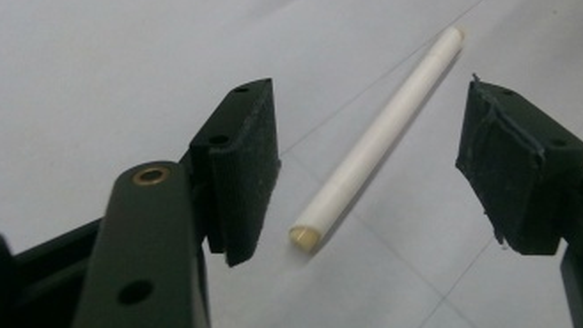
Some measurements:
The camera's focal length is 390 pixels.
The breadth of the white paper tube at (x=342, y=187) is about 13 millimetres.
